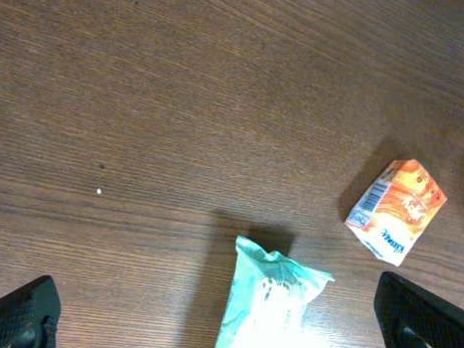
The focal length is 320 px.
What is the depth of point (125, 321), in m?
0.231
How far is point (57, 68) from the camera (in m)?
0.196
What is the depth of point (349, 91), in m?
0.259
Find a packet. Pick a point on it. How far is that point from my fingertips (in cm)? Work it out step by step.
Where the fingertips would meet: at (216, 293), depth ~ 9.5 cm
Packet: at (391, 214), depth ~ 25.6 cm
Forward = object depth - fingertip depth = 25.6 - 9.5 = 16.1 cm
Right of the fingertips ~ 13.9 cm
Down from the fingertips ~ -0.5 cm
Straight-line distance = sqrt(forward**2 + right**2 + down**2) = sqrt(16.1**2 + 13.9**2 + (-0.5)**2) = 21.3 cm
